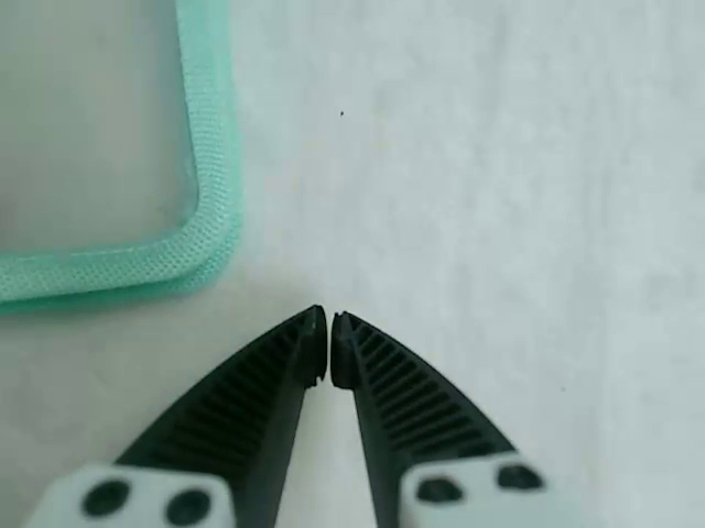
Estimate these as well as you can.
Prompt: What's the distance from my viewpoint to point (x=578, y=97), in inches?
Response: Roughly 6.0 inches.

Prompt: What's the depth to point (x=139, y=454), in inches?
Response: Roughly 3.2 inches.

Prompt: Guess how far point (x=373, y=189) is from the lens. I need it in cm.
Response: Roughly 14.3 centimetres.

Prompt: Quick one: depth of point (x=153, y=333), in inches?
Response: Roughly 5.4 inches.

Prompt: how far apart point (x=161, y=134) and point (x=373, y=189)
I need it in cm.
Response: Roughly 6.1 centimetres.

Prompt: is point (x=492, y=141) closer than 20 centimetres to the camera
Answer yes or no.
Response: Yes.

